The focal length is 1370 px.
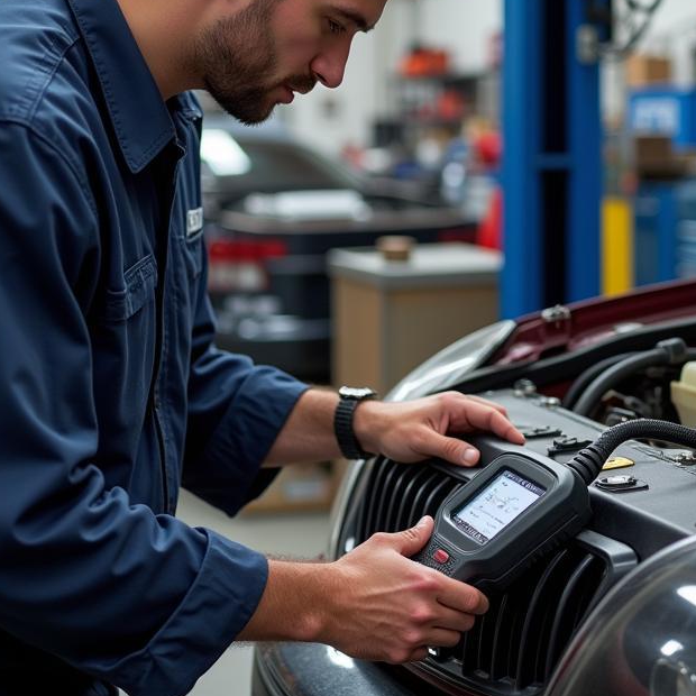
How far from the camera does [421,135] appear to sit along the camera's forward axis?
14970 millimetres

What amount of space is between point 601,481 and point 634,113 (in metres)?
8.43

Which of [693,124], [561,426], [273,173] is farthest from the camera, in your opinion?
[693,124]

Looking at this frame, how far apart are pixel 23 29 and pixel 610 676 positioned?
0.77 meters

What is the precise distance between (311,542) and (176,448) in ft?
8.55

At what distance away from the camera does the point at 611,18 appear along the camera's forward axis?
149 inches

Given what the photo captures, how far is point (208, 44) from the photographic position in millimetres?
1345

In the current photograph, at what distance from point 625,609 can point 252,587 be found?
32 cm

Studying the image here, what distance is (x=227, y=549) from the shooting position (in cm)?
124

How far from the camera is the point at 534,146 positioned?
154 inches

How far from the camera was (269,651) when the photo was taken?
1610mm

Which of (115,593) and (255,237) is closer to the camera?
(115,593)

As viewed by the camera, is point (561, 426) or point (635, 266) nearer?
point (561, 426)

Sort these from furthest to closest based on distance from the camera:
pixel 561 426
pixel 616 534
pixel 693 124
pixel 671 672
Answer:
pixel 693 124 > pixel 561 426 > pixel 616 534 > pixel 671 672

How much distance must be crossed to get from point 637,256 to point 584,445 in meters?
4.67

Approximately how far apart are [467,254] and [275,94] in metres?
3.02

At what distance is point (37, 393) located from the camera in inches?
44.7

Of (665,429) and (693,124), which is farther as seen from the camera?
(693,124)

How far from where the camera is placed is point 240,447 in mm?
1758

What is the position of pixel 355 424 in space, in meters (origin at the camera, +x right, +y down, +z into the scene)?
(0.01, 0.09, 1.68)

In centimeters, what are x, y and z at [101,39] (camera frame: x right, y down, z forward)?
(-24, -30, 132)

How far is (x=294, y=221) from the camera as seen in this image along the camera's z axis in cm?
470

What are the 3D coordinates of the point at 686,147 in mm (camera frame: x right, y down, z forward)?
(2141, -1266, 8611)
